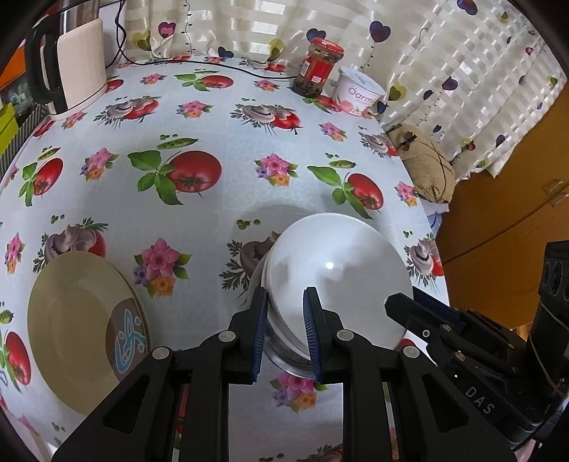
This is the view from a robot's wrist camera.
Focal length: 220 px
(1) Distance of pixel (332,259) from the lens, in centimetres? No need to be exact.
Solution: 17 centimetres from the camera.
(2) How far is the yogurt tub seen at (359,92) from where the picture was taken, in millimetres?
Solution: Roughly 364 millimetres.
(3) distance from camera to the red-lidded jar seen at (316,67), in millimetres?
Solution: I'd estimate 328 millimetres.
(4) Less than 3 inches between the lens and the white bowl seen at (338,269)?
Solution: no
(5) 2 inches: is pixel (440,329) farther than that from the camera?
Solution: yes
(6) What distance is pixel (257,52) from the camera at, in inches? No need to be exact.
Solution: Around 15 inches.
